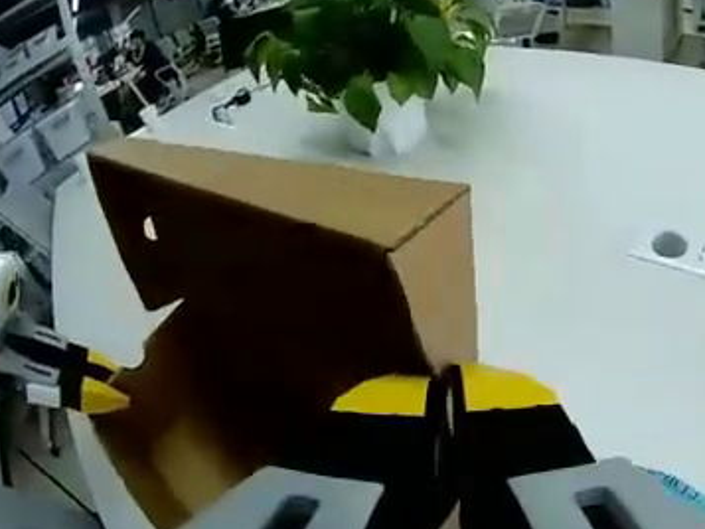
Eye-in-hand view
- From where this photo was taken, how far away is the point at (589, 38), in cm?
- ~283.2 centimeters.
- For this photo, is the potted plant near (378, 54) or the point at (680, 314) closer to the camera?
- The point at (680, 314).
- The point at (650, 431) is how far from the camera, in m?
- ~0.232 meters.
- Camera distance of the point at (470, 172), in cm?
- ~54.1 centimeters.
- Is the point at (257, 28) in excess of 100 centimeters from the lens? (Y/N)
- Y.
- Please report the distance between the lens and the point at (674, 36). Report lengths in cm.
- ~200.1 centimeters.
